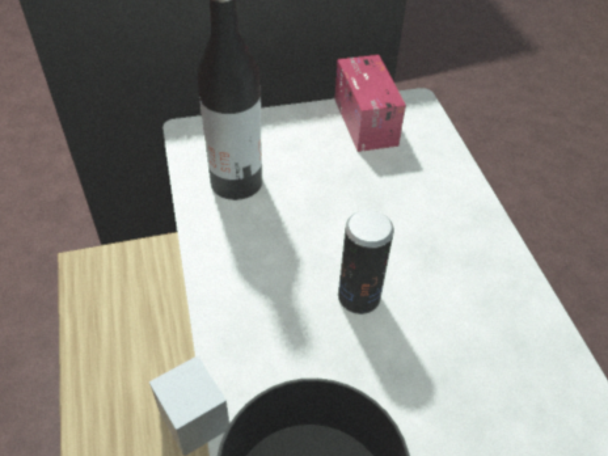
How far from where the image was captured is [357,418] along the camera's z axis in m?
0.63

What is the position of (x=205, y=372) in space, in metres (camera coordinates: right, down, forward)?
(-0.099, 0.145, 0.634)

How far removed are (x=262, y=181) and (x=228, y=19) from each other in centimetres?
26.2

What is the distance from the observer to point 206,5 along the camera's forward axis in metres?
1.01

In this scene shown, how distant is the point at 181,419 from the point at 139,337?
6.50 inches

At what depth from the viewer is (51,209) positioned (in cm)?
200.5

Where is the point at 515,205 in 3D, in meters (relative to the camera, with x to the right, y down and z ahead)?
(0.690, -0.075, 2.067)

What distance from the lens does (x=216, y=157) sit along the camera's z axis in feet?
2.74

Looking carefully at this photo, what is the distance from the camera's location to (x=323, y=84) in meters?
1.18

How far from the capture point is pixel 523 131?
2318 millimetres

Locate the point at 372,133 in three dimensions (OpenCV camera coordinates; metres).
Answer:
(0.102, -0.140, 0.938)

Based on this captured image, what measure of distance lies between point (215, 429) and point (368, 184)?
0.42 metres

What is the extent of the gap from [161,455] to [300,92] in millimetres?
737

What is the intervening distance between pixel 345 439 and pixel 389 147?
0.47 meters

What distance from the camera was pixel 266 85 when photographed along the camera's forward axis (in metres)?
1.15

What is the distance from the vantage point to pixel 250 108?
2.570ft

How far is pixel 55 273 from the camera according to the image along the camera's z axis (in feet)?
6.02
